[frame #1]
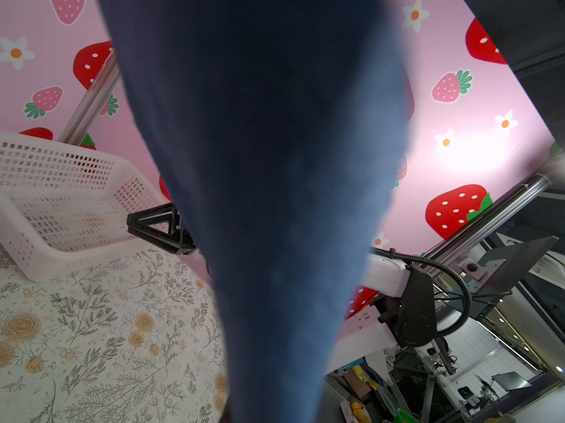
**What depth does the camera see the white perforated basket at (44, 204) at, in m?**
0.456 m

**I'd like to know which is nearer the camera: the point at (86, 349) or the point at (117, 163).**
The point at (86, 349)

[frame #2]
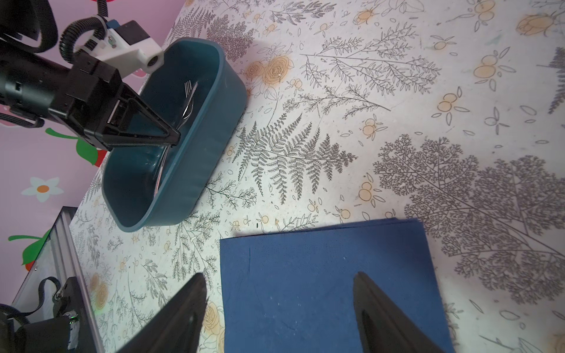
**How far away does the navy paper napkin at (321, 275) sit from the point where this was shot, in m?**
0.179 m

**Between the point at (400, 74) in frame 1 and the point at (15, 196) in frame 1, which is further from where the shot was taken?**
The point at (15, 196) in frame 1

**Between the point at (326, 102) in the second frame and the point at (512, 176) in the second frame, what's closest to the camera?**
The point at (512, 176) in the second frame

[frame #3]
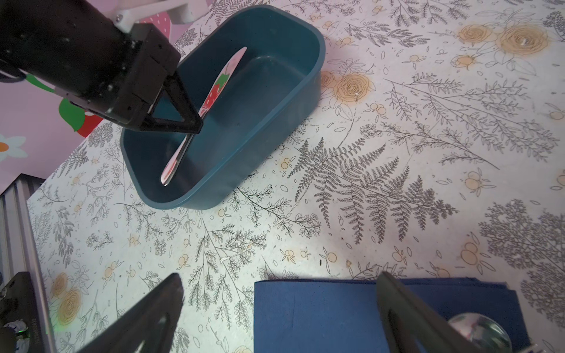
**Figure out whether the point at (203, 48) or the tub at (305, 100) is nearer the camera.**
The tub at (305, 100)

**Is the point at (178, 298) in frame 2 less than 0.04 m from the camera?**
Nope

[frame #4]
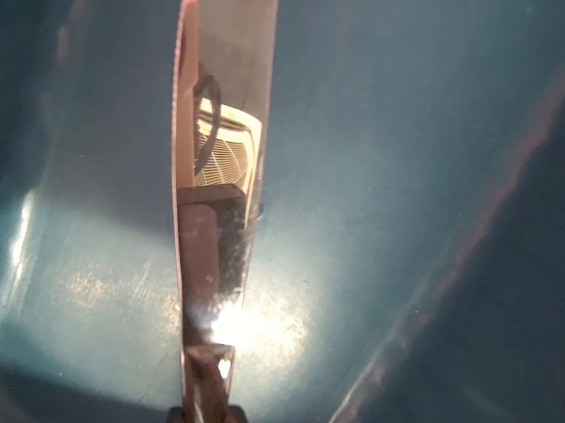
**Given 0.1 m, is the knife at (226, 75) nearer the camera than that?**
Yep

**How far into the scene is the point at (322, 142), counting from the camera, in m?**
0.122 m

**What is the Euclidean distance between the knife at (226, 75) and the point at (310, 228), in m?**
0.076 m

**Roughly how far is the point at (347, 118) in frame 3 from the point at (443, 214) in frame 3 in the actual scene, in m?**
0.129 m

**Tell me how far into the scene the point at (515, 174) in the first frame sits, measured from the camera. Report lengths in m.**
0.698 m

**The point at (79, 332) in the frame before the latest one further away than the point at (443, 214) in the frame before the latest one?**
Yep

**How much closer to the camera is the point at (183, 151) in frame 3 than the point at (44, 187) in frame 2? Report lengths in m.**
0.240 m

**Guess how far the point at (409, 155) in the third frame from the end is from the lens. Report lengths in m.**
0.172 m

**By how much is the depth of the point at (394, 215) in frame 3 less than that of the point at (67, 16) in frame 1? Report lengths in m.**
0.280 m

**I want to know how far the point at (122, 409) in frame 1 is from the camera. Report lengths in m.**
0.321 m

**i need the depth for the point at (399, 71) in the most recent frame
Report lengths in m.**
0.120 m

